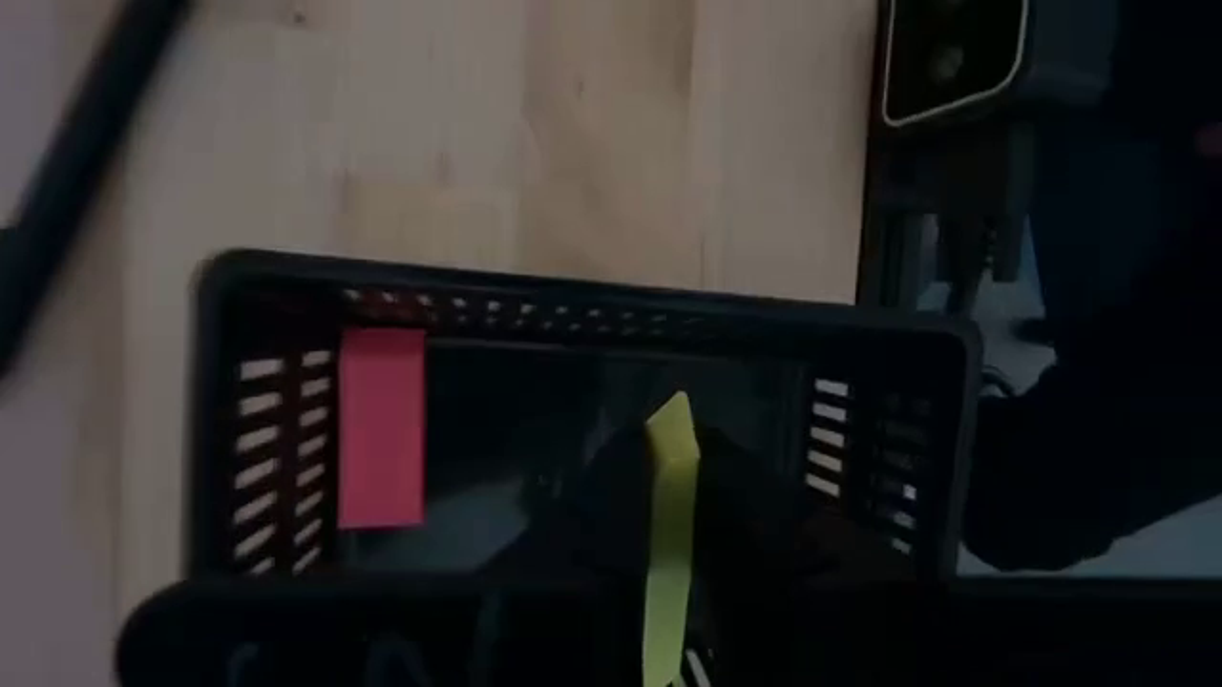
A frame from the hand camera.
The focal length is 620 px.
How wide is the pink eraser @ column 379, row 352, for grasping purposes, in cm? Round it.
2 cm
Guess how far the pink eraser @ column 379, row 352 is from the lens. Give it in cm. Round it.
15 cm
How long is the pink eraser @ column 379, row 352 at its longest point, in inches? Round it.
2 in
